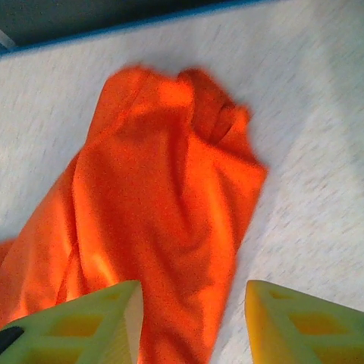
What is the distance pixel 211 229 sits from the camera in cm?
32.1

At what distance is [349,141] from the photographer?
0.31 meters

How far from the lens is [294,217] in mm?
308

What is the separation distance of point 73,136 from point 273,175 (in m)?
0.28

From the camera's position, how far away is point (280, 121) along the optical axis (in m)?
0.34

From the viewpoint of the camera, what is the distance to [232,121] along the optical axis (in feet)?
1.06

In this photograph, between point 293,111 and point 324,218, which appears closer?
point 324,218

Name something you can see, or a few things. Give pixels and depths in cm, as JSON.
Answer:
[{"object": "inside-out t-shirt", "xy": [165, 190], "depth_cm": 33.1}]

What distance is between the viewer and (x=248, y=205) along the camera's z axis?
1.029ft

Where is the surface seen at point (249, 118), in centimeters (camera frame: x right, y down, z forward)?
(8.0, -7.5, 34.9)

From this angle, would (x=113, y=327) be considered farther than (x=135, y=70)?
No

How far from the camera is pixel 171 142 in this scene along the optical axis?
0.34 metres

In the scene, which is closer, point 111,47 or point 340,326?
point 340,326

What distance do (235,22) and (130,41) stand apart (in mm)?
152

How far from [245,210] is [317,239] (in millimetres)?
78

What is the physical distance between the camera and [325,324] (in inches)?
2.72

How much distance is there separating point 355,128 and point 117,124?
26.2cm

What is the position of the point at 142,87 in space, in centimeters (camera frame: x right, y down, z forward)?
(-4.6, -11.3, 35.4)
